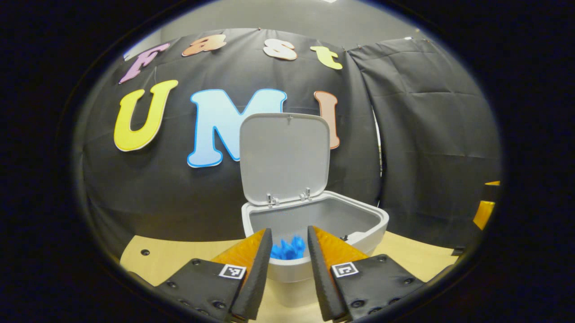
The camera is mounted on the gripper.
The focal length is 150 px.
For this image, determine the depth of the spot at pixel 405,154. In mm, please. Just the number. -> 671
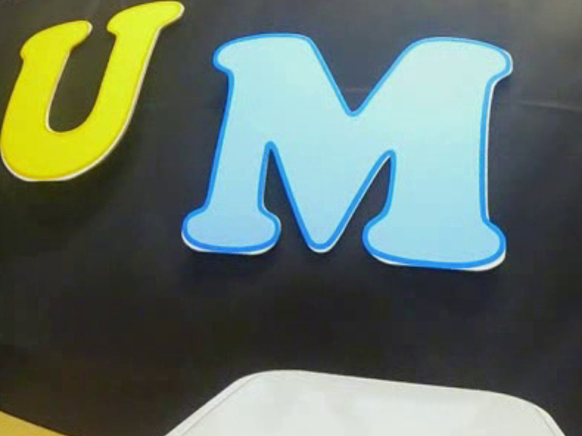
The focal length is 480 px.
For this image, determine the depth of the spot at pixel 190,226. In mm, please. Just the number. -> 524
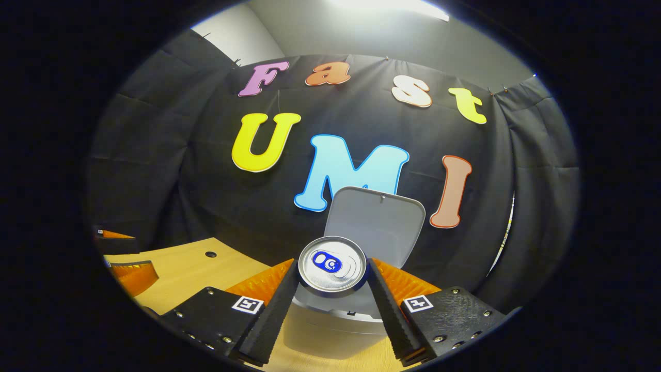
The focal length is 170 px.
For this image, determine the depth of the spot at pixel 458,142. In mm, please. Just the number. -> 466
